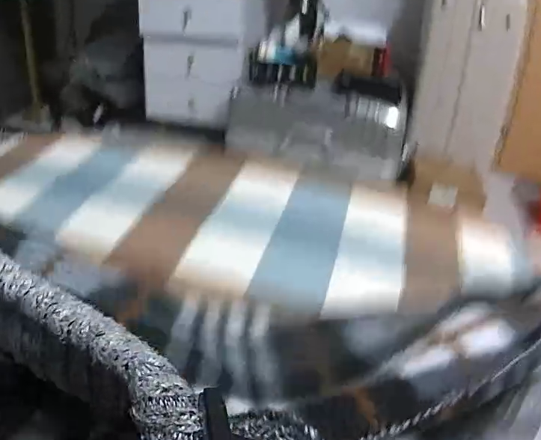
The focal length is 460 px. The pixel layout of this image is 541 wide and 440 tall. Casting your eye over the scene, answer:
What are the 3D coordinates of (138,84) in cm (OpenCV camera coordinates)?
(-42.8, -47.1, 148.2)

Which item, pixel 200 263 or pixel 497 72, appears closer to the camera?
pixel 200 263

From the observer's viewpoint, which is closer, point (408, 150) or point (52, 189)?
point (52, 189)

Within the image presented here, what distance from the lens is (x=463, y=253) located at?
1.445 ft

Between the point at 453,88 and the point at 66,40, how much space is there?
145.4 centimetres

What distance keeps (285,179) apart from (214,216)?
11.6cm

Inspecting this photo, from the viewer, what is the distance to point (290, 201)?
18.87 inches

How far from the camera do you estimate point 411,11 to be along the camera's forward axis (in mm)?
1452

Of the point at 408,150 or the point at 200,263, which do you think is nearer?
the point at 200,263

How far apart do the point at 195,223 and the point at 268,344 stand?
7.63 inches

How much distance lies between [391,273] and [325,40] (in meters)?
0.95

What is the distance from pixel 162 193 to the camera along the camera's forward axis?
0.46 metres

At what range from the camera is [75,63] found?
1.45 meters

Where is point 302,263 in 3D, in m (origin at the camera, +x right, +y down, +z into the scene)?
(0.028, 0.036, 0.396)

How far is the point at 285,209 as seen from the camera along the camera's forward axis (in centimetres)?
46.6

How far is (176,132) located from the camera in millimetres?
1502

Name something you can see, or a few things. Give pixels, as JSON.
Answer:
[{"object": "grey knit", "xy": [43, 308]}]

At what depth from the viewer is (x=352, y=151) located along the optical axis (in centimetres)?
110.8
